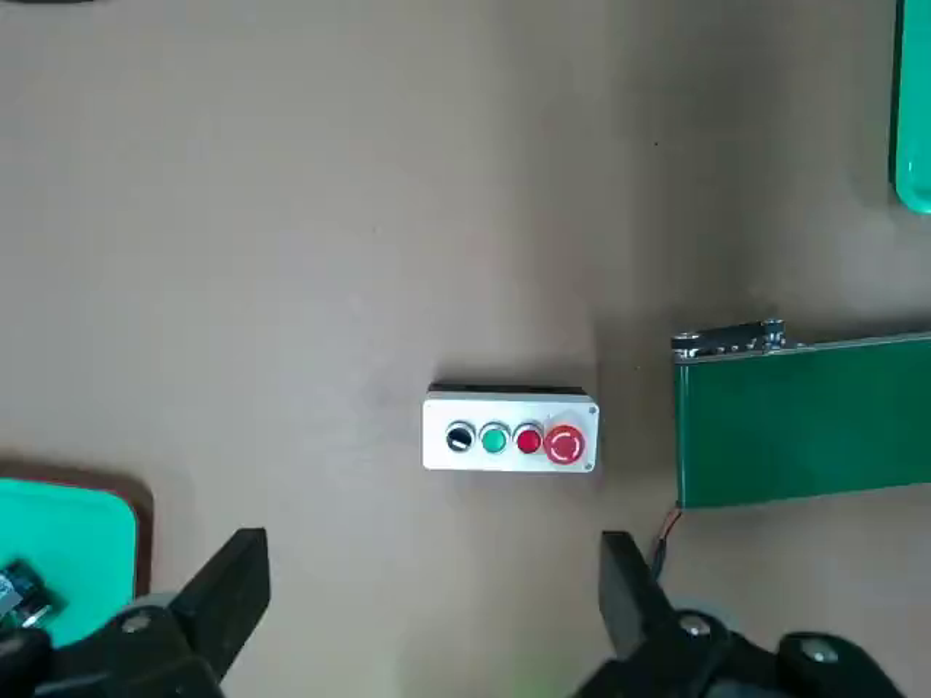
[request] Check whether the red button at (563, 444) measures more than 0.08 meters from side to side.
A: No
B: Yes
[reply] A
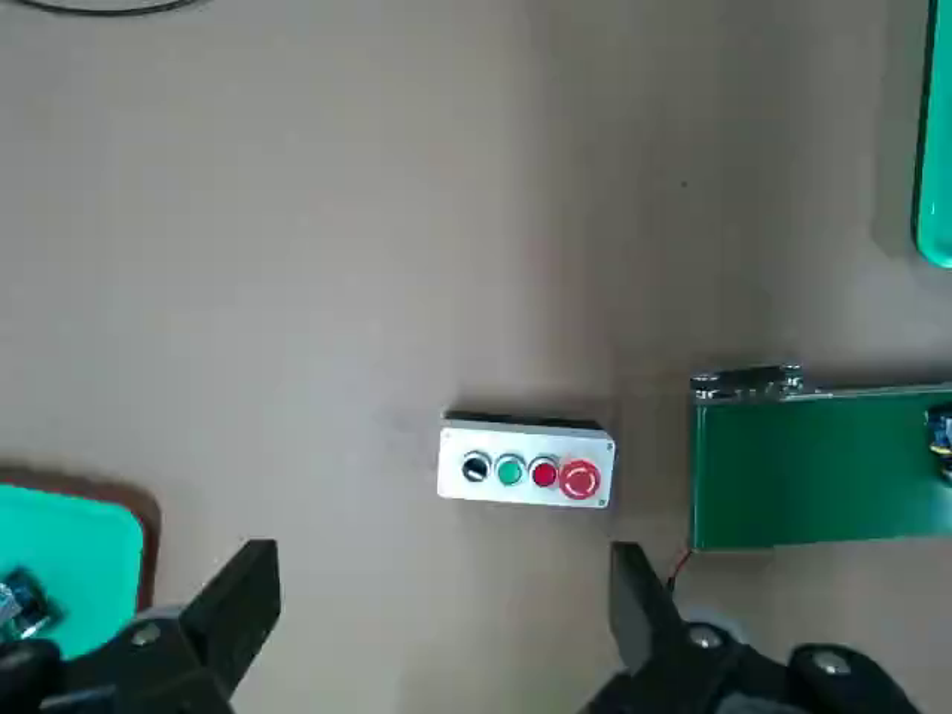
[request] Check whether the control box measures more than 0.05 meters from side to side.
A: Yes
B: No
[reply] A
